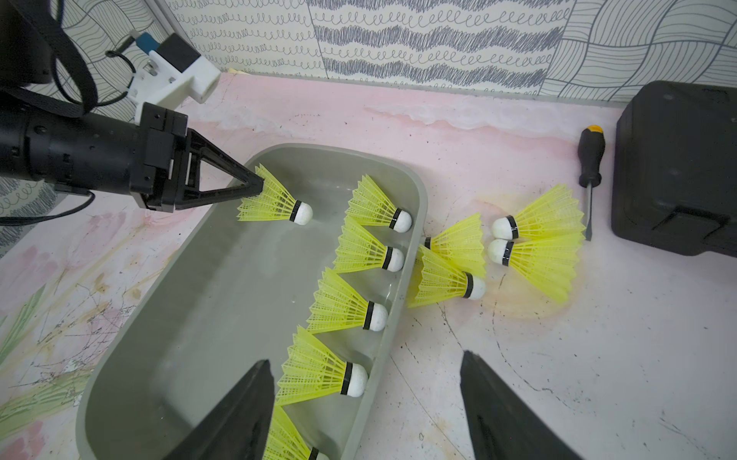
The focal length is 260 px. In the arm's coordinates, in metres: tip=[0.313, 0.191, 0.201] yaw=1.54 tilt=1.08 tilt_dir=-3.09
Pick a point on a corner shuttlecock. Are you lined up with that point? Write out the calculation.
Corner shuttlecock: pixel (316, 376)
Spot straight below the gripper: (394, 400)
Gap right in the image ~ -0.064 m
Gap up in the image ~ 0.015 m
Image right, in the arm's axes = (cos(yaw), sin(yaw)) = (cos(1.54), sin(1.54)) = (0.031, 1.000)
Image up, in the arm's axes = (-sin(yaw), cos(yaw)) = (-1.000, 0.031)
Move = gap right * image right + gap up * image up = -0.064 * (0.031, 1.000) + 0.015 * (-1.000, 0.031) = (-0.017, -0.064) m
New position = tip + move = (0.313, 0.191) + (-0.017, -0.064) = (0.296, 0.127) m
Length of the move = sqrt((-0.017)**2 + (-0.064)**2) = 0.066 m
Lined up (within 0.02 m)? 0.066 >= 0.02, so no
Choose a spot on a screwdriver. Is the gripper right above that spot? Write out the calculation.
Screwdriver: pixel (592, 144)
Spot straight below the gripper: (394, 400)
Gap right in the image ~ 0.264 m
Gap up in the image ~ 0.252 m
Image right, in the arm's axes = (cos(yaw), sin(yaw)) = (cos(1.54), sin(1.54)) = (0.031, 1.000)
Image up, in the arm's axes = (-sin(yaw), cos(yaw)) = (-1.000, 0.031)
Move = gap right * image right + gap up * image up = 0.264 * (0.031, 1.000) + 0.252 * (-1.000, 0.031) = (-0.244, 0.272) m
New position = tip + move = (0.313, 0.191) + (-0.244, 0.272) = (0.069, 0.463) m
Length of the move = sqrt((-0.244)**2 + 0.272**2) = 0.365 m
Lined up (within 0.02 m)? 0.365 >= 0.02, so no
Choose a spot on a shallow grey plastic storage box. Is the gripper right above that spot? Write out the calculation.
Shallow grey plastic storage box: pixel (218, 315)
Spot straight below the gripper: (394, 400)
Gap right in the image ~ -0.209 m
Gap up in the image ~ 0.082 m
Image right, in the arm's axes = (cos(yaw), sin(yaw)) = (cos(1.54), sin(1.54)) = (0.031, 1.000)
Image up, in the arm's axes = (-sin(yaw), cos(yaw)) = (-1.000, 0.031)
Move = gap right * image right + gap up * image up = -0.209 * (0.031, 1.000) + 0.082 * (-1.000, 0.031) = (-0.088, -0.206) m
New position = tip + move = (0.313, 0.191) + (-0.088, -0.206) = (0.225, -0.015) m
Length of the move = sqrt((-0.088)**2 + (-0.206)**2) = 0.224 m
Lined up (within 0.02 m)? 0.224 >= 0.02, so no
